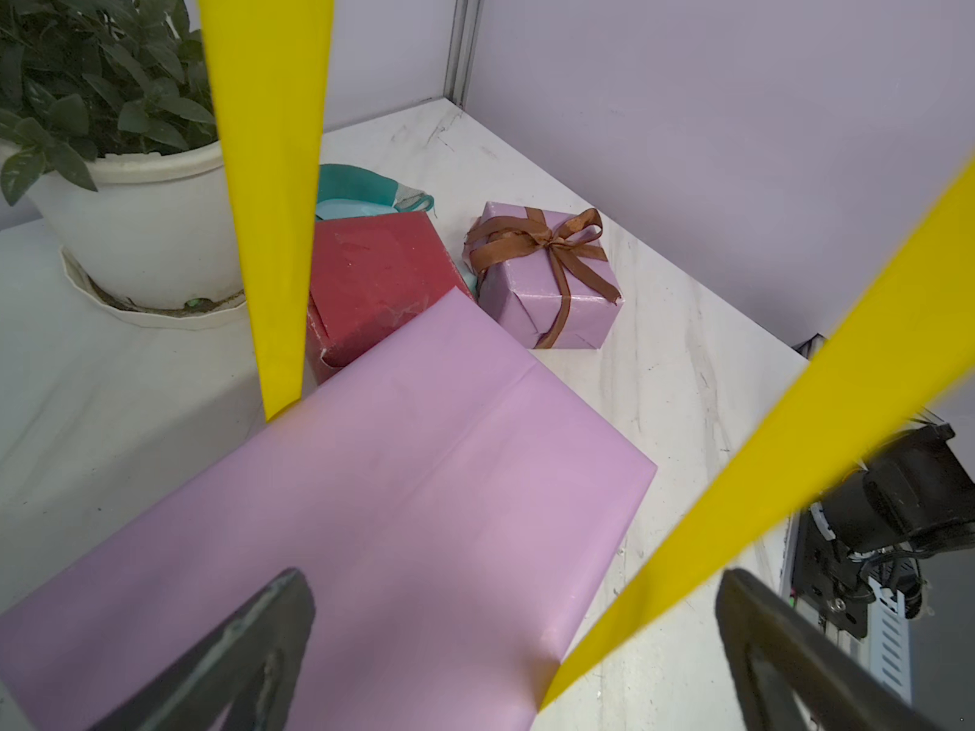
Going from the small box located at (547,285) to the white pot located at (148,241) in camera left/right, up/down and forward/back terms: 288 mm left, 10 mm up and 109 mm back.
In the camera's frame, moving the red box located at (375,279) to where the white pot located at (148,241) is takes 143 mm left, 16 mm up and 49 mm back.
